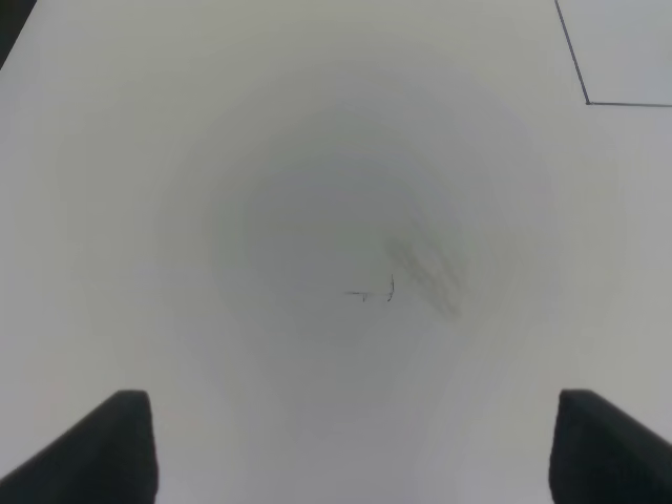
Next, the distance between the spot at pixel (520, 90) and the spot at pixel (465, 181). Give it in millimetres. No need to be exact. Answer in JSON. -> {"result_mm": 102}
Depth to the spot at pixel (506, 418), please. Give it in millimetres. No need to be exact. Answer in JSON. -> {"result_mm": 349}
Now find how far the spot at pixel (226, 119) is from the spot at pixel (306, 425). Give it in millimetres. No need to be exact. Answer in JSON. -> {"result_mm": 237}
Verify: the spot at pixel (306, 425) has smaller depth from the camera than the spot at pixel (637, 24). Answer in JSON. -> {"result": true}
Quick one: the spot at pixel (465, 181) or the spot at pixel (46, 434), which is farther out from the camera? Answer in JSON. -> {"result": "spot at pixel (465, 181)"}
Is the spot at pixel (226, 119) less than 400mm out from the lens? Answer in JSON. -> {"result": false}
